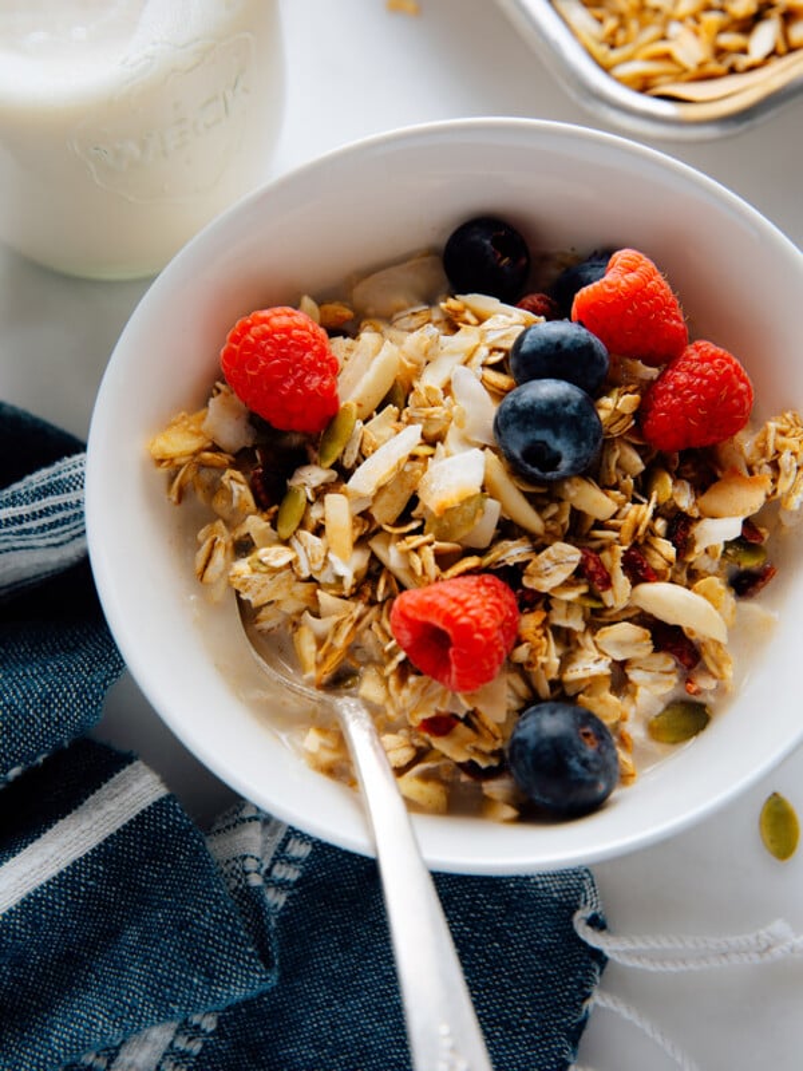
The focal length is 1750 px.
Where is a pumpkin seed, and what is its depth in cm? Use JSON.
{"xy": [337, 434], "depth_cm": 27.8}
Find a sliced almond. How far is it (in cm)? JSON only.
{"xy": [680, 608], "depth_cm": 27.1}
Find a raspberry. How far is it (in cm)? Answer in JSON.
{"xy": [457, 629], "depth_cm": 25.3}
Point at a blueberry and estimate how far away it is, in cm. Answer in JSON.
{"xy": [562, 758], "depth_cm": 26.0}
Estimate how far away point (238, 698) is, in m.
0.283
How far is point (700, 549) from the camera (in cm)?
27.5
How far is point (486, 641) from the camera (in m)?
0.254
